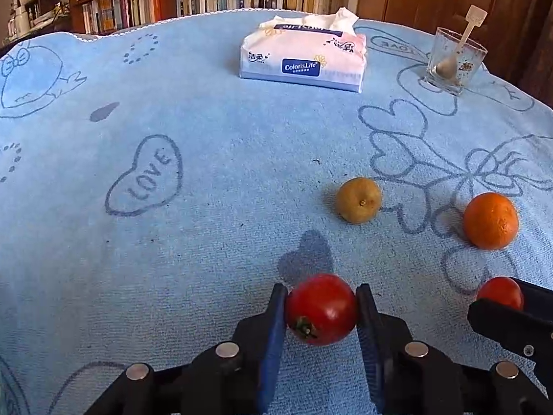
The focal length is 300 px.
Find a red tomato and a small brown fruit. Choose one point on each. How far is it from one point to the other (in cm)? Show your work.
Red tomato: at (321, 309), depth ≈ 10.6 cm
Small brown fruit: at (359, 199), depth ≈ 17.0 cm
Offset across the image ≈ 4.9 cm
Depth offset = 17.0 − 10.6 = 6.4 cm
Distance = √(offset across the image² + depth offset²) = √(4.9² + 6.4²) = 8.1 cm
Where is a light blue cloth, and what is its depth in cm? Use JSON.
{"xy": [127, 196], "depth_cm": 17.1}
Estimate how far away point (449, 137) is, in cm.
26.4
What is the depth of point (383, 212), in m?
0.192
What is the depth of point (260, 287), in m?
0.149
